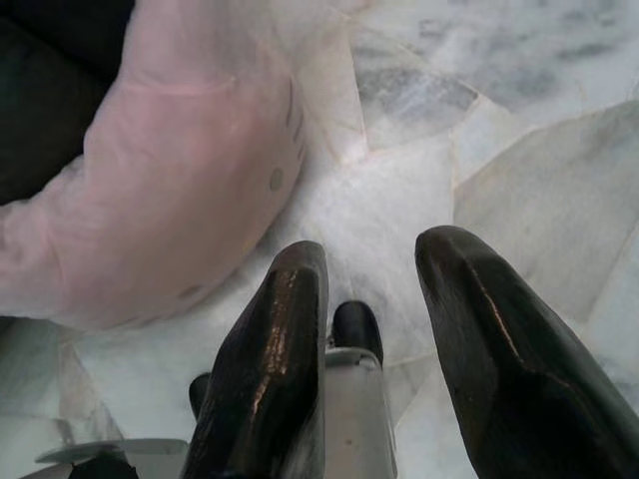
Query: the depth at the pillow at (180, 190)? Answer in a sentence.
Result: That's 42.1cm.
Query: How big is the depth gap between the point at (77, 256) and the point at (274, 280)? Answer in a sentence.
Result: I'd say 33.0cm.
Query: whats closer to the camera the point at (227, 65) or the point at (535, 92)
Answer in a sentence.
Result: The closer one is the point at (227, 65).
Query: Guess how far the point at (575, 86) is from the lens. Answer in a sentence.
Result: I'd estimate 63.7cm.
Query: How far does the point at (629, 73) lie from the point of view of this shot? Tell me briefly.
Result: Roughly 63.0cm.
